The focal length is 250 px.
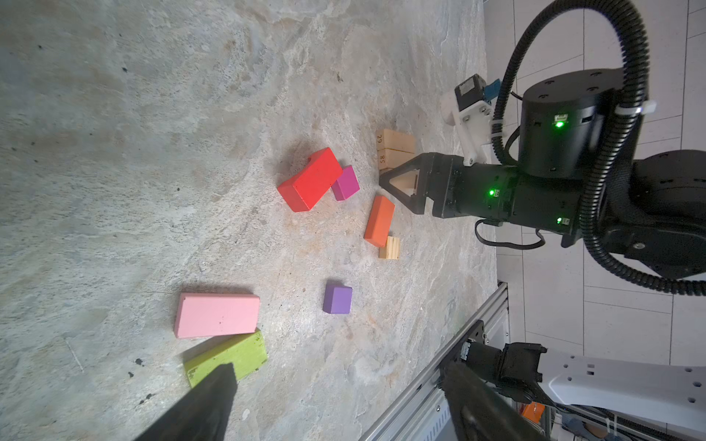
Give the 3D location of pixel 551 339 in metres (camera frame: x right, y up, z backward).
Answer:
(0.590, -0.271, -0.689)

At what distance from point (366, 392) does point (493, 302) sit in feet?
1.598

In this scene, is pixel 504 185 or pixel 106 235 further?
pixel 504 185

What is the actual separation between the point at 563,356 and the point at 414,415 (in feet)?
0.855

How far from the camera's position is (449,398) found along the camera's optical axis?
3.60 inches

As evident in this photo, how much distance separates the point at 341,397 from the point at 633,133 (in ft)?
1.149

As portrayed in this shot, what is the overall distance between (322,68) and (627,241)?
1.033ft

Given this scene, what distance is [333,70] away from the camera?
0.290 meters

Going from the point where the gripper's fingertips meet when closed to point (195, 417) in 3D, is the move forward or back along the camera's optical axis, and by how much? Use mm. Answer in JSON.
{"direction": "back", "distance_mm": 26}

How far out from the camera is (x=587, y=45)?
535 mm

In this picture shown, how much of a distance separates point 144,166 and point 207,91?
0.076 meters

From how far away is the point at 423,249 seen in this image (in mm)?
429

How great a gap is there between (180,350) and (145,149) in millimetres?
144

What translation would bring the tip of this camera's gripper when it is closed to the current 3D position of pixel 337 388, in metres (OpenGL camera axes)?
(-0.003, -0.125, -0.208)

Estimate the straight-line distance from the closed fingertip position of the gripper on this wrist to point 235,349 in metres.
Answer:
0.148

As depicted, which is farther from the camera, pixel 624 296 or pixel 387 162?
pixel 624 296

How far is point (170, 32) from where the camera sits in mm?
187

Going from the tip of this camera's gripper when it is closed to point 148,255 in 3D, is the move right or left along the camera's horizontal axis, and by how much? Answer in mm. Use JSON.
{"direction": "left", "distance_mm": 139}

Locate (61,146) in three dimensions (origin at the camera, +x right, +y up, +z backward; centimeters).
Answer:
(-17.1, 5.1, -15.1)

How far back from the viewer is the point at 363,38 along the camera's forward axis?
323 millimetres

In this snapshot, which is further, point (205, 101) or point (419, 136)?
point (419, 136)

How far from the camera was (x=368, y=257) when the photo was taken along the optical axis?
336 mm

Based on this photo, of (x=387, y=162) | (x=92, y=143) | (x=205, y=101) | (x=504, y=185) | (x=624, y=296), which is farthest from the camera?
(x=624, y=296)

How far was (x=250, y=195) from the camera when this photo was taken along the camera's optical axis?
22.8 centimetres

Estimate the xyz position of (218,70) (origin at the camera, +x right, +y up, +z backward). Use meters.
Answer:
(-0.104, 0.131, -0.209)

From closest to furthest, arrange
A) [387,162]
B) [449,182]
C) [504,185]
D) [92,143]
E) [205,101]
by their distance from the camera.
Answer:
[92,143]
[205,101]
[504,185]
[449,182]
[387,162]

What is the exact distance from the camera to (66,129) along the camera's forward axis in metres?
0.152
